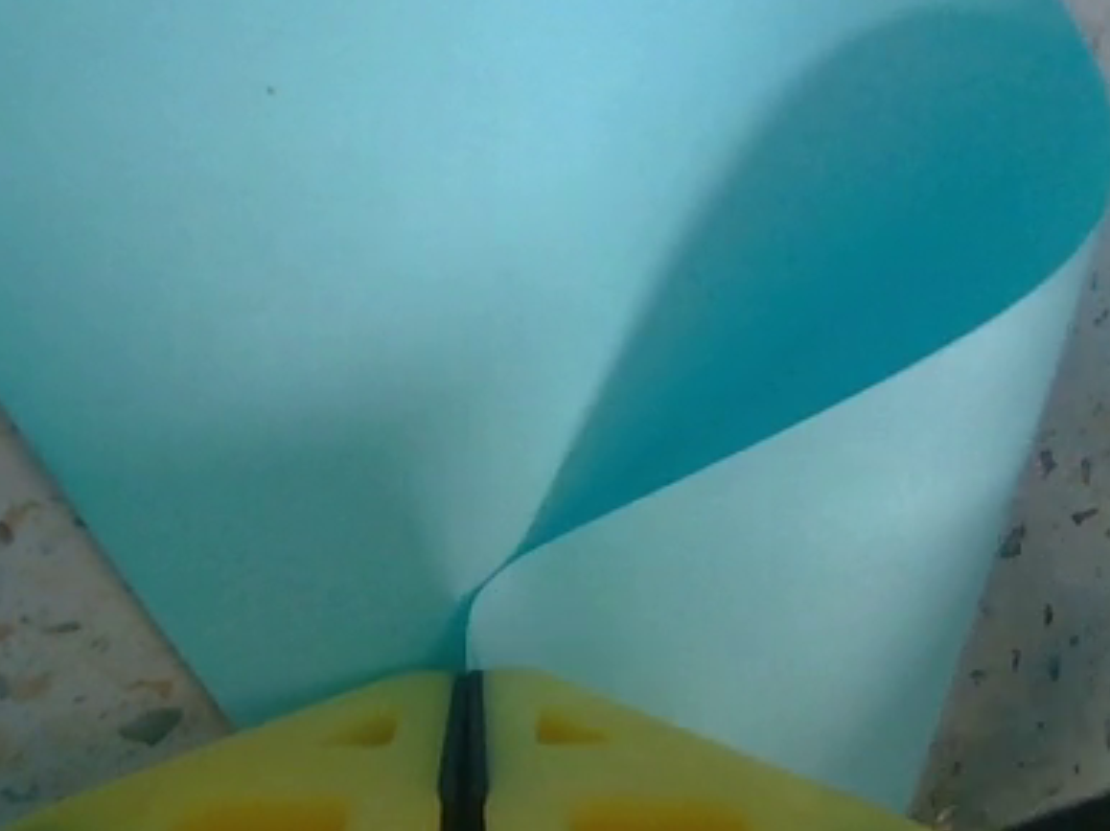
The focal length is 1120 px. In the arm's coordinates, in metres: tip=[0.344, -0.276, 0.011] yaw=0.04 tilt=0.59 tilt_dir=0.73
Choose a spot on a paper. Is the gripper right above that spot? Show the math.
Paper: at (470, 104)
Where the gripper would land: (457, 716)
Offset right in the image ≈ 0.001 m
Offset up in the image ≈ 0.050 m
Image right, in the arm's axes = (cos(yaw), sin(yaw)) = (cos(0.04), sin(0.04)) = (0.999, 0.040)
Image up, in the arm's axes = (-sin(yaw), cos(yaw)) = (-0.040, 0.999)
Move = offset right × image right + offset up × image up = 0.001 × (0.999, 0.040) + 0.050 × (-0.040, 0.999) = (-0.001, 0.050) m
Target = tip + move = (0.344, -0.276) + (-0.001, 0.050) = (0.343, -0.226) m
Distance to move = √((-0.001)² + 0.050²) = 0.050 m
Lined up (within 0.02 m)? 0.050 ≥ 0.02, so no
